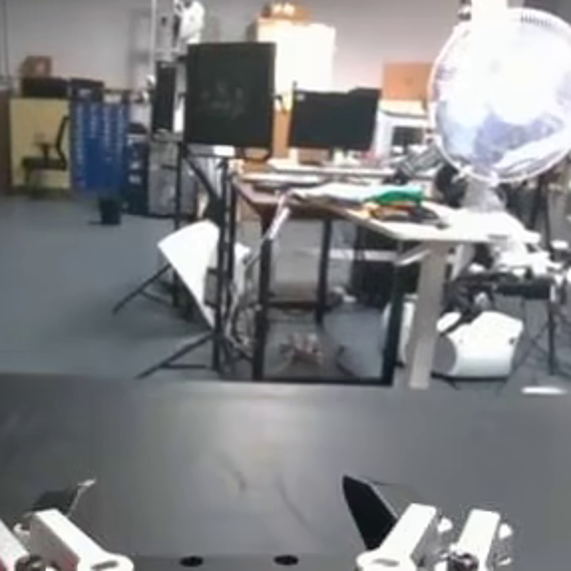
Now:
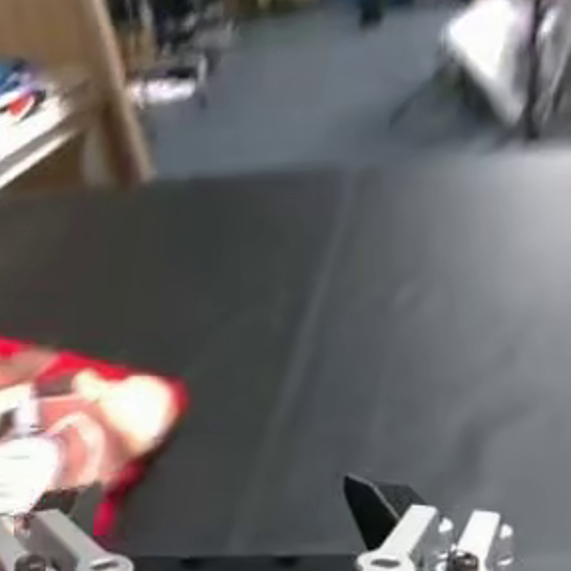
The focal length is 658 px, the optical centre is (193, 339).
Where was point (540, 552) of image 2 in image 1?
out of view
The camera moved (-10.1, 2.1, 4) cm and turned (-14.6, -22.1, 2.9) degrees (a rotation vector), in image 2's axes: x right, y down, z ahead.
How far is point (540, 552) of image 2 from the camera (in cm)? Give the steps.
In image 1: out of view, so can't triangulate
Depth ~ 26.5 cm
